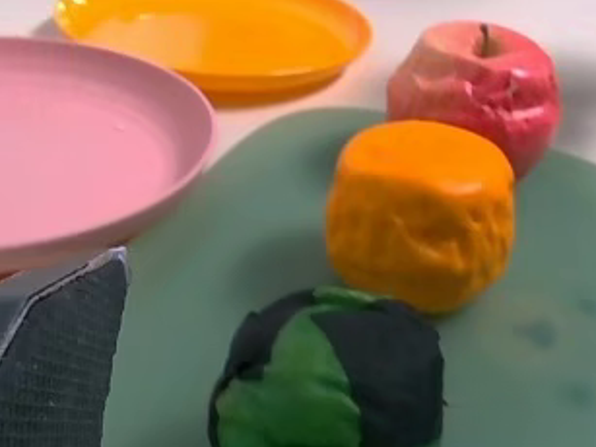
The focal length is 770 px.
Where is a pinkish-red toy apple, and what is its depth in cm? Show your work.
Pixel: (478, 78)
Endpoints: (411, 56), (558, 122)
Span in pixels = sqrt((558 - 411)^2 + (122 - 56)^2) = 161 px
True span ≈ 6.9 cm
Depth = focal length * true span / span in pixels = 770 * 6.9 / 161 = 33.0 cm
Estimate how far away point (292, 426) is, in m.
0.17
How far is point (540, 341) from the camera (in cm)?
27.0
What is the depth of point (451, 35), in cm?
33.4
